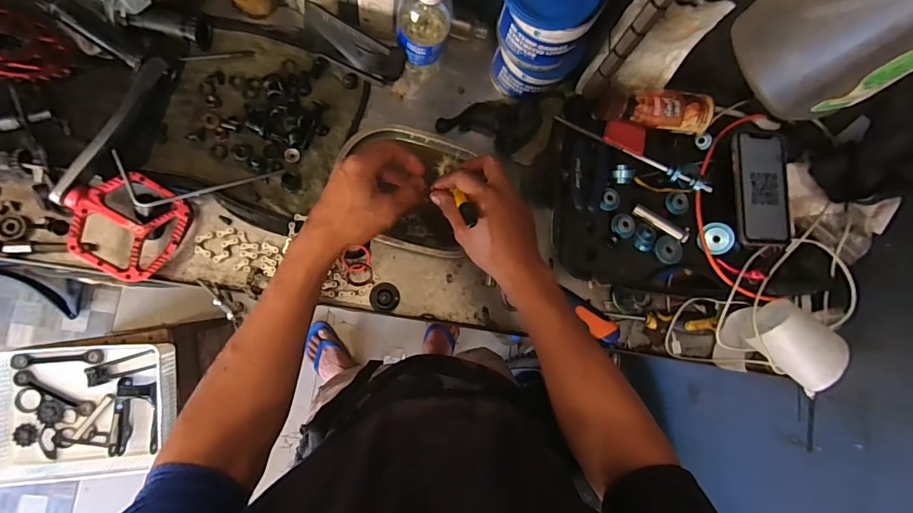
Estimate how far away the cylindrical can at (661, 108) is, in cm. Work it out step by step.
Endpoints: (597, 99), (713, 118)
Real span ≈ 15.1 cm
Span in pixels = √((713 - 597)² + (118 - 99)²) = 118 px
Focal length ≈ 440 px
Depth = focal length × real span / span in pixels = 440 × 15.1 / 118 = 56.3 cm
